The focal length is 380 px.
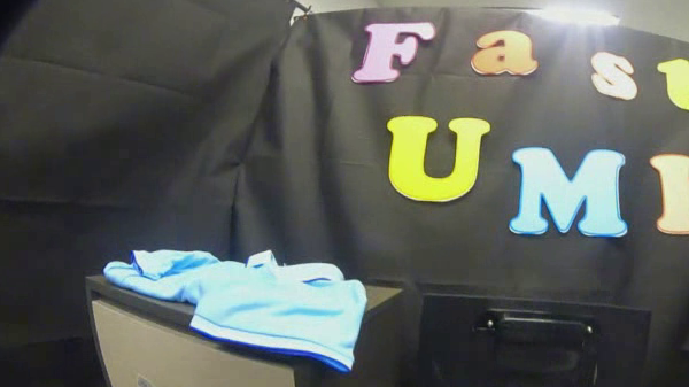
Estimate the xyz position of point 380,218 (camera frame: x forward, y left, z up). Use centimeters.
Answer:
(112.6, -10.9, -8.7)

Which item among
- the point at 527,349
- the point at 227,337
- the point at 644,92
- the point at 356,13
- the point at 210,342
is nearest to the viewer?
the point at 227,337

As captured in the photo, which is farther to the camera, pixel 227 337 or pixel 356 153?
pixel 356 153

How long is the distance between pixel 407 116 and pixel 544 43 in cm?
56.7

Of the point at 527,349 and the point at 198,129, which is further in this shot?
the point at 198,129

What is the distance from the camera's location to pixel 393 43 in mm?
1296

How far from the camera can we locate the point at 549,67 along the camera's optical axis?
105.5 cm

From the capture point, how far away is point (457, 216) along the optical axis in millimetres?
1054

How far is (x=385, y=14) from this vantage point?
135.7 cm

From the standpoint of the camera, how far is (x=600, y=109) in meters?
0.956

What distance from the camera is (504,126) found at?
1069 mm

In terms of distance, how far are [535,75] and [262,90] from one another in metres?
0.938

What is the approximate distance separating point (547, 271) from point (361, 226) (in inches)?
22.22

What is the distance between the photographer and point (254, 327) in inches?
12.08

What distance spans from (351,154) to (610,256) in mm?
855

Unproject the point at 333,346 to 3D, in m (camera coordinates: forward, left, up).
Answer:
(0.294, 0.017, -0.142)

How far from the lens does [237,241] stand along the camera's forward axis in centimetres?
116.8

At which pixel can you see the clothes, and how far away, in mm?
[248,302], 329 mm
